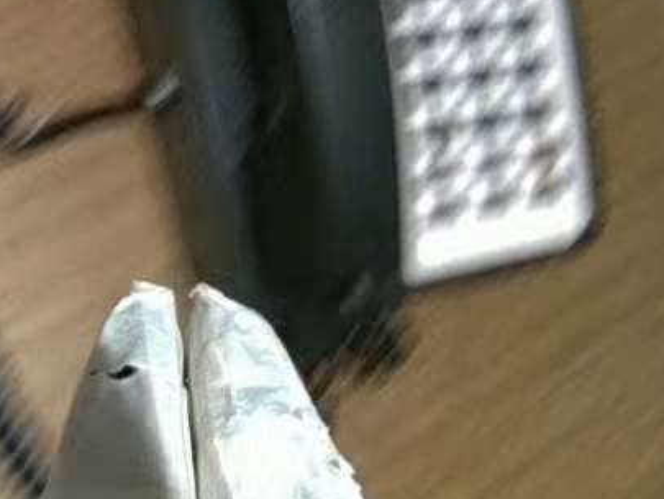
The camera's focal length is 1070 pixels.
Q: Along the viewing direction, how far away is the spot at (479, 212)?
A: approximately 14.9 inches
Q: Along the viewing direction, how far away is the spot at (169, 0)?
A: approximately 13.2 inches
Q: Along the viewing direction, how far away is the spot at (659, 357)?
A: approximately 18.2 inches
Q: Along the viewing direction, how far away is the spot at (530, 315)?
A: approximately 17.4 inches
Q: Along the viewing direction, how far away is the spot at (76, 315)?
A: approximately 13.7 inches
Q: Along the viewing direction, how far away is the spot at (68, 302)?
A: approximately 13.7 inches
